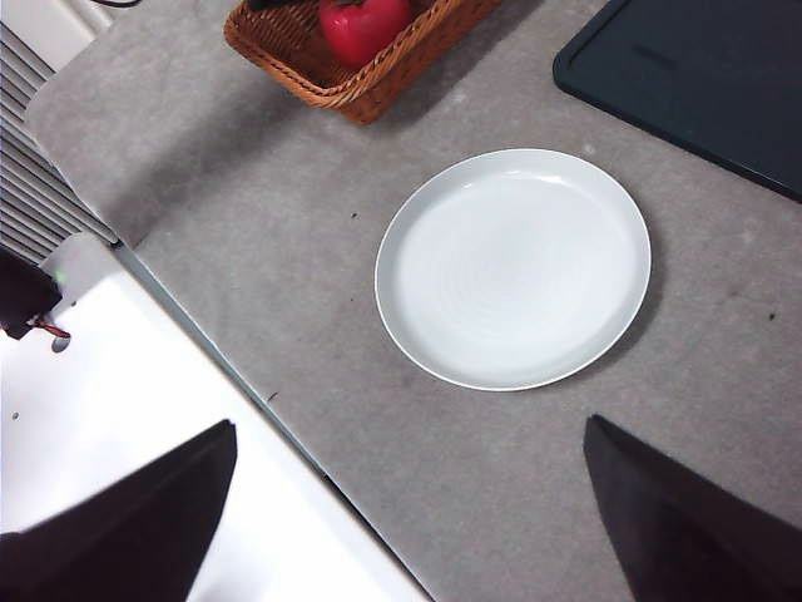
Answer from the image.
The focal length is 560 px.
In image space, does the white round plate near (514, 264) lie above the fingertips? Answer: yes
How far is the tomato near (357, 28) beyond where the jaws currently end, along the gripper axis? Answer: 425 millimetres
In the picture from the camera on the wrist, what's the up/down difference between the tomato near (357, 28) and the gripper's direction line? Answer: up by 112 millimetres
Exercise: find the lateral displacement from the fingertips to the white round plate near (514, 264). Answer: right by 72 millimetres
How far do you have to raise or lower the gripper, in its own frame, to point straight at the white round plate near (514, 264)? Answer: down by 48 millimetres
